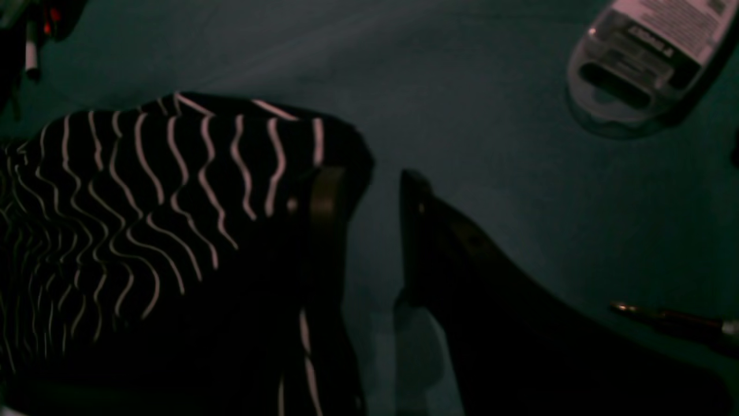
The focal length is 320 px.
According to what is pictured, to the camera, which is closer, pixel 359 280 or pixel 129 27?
pixel 359 280

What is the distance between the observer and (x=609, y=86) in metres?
0.146

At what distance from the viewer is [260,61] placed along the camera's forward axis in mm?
232

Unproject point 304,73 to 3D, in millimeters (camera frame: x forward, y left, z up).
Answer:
(218, 45, 93)

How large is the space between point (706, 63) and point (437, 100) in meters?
0.112

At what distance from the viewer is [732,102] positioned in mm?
134

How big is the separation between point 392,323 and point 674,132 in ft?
0.549

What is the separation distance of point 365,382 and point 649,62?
0.699 ft

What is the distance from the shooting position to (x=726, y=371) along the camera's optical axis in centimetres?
13.2

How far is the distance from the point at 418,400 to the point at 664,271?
138 mm

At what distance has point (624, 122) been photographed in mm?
147

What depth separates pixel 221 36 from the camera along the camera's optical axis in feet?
0.813

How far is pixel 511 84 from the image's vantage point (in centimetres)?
16.8

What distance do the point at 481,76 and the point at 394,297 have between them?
134 mm

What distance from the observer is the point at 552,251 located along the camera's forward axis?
0.159m

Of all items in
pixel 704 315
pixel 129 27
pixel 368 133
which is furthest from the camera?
pixel 129 27

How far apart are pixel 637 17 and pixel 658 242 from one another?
98 mm

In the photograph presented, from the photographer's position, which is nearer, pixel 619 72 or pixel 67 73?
pixel 619 72

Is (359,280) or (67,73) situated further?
(67,73)

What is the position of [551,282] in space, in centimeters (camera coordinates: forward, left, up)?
(15.9, -9.1, -3.7)

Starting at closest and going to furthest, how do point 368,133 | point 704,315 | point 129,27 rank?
1. point 704,315
2. point 368,133
3. point 129,27

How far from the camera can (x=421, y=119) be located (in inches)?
7.34

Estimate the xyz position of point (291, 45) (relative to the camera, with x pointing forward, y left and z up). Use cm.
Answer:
(22.3, 5.6, 11.5)
